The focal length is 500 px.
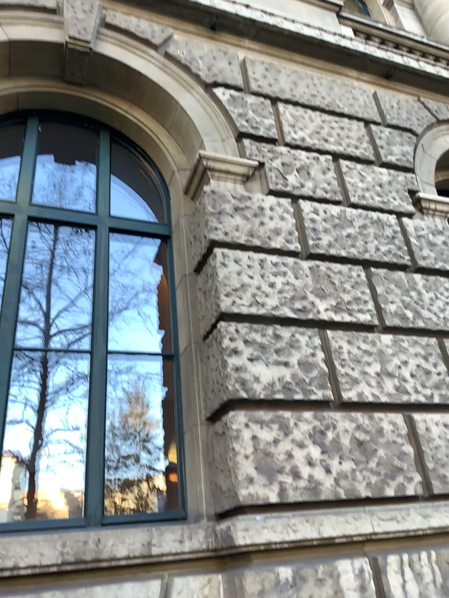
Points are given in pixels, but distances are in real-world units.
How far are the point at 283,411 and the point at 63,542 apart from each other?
1.22 meters

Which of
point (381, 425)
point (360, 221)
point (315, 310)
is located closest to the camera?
point (381, 425)

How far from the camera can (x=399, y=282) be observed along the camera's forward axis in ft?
11.3

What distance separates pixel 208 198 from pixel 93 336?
118 centimetres

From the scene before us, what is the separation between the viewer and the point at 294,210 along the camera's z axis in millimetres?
3480

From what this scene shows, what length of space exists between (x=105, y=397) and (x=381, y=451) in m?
1.61

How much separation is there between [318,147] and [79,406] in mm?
2628

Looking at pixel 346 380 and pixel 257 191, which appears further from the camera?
pixel 257 191

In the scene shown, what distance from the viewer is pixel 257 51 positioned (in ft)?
14.3

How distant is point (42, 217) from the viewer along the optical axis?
3490 mm

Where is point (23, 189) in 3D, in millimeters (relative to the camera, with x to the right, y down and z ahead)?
(-1457, -755, 3623)

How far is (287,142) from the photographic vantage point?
3.85m

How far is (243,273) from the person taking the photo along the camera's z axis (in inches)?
118

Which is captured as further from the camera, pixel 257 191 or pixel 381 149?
pixel 381 149

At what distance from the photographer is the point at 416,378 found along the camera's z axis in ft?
10.1

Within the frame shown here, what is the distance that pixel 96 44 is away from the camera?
3666 millimetres

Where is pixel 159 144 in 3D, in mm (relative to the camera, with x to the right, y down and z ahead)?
(-504, -1158, 3889)

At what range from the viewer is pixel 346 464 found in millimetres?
2588

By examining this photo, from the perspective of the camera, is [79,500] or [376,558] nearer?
[376,558]

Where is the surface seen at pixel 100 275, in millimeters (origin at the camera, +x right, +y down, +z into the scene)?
(-827, -115, 3346)

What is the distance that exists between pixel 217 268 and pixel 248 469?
1.17 meters

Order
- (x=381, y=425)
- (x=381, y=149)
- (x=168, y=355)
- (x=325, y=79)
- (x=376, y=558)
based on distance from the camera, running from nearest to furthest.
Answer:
1. (x=376, y=558)
2. (x=381, y=425)
3. (x=168, y=355)
4. (x=381, y=149)
5. (x=325, y=79)

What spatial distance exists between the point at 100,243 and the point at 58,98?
123 centimetres
